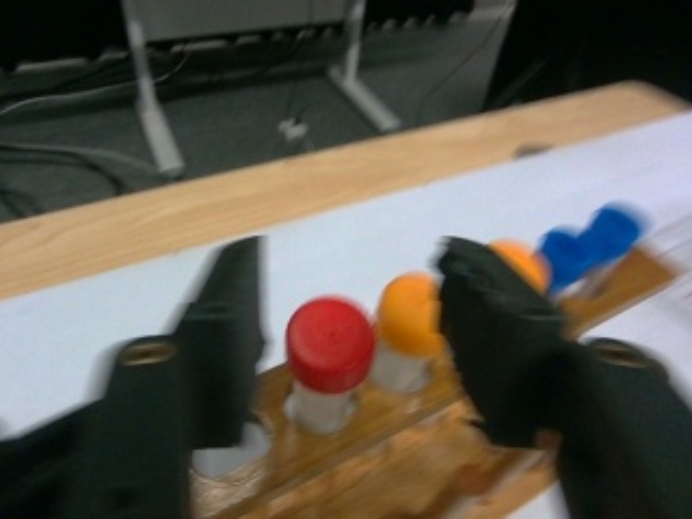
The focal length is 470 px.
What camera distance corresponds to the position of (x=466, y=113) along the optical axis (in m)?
1.765

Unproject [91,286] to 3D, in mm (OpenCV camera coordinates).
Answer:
(-155, 17, 274)

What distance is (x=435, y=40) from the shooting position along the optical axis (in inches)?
89.09

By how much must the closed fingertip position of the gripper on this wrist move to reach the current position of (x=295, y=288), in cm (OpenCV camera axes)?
(-3.2, 1.0, 17.6)

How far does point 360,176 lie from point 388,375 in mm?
291

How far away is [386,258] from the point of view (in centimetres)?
31.8

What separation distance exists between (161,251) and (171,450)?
294mm

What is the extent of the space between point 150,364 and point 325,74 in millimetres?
1977

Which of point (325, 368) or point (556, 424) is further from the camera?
point (325, 368)

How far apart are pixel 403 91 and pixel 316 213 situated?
5.294 feet

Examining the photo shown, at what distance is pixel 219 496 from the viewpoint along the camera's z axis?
0.123 metres

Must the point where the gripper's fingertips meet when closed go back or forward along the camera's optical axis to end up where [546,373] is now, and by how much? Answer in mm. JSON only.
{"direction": "back", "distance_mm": 39}

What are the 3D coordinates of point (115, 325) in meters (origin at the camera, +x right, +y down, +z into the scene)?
(-0.131, 0.037, 0.257)

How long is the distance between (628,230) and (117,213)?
0.325 m

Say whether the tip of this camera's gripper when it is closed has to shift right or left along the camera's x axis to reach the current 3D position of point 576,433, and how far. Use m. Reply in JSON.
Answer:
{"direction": "right", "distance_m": 0.031}

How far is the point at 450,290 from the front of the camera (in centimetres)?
9.2

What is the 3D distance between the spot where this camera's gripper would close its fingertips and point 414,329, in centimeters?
2.2

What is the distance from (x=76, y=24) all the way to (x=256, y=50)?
69.2 centimetres

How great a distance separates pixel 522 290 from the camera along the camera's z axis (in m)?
0.081

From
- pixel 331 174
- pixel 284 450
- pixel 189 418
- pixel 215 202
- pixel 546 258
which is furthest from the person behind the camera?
pixel 331 174

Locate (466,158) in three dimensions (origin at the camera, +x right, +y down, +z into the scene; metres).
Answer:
(0.111, -0.094, 0.449)

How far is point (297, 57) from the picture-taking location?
197.7 centimetres

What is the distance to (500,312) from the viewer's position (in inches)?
3.00

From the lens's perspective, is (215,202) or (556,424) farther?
(215,202)

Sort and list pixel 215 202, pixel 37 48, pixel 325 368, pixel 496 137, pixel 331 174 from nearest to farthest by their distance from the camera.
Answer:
pixel 325 368 → pixel 215 202 → pixel 331 174 → pixel 496 137 → pixel 37 48

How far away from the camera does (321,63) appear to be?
1.952 m

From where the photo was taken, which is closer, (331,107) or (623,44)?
(623,44)
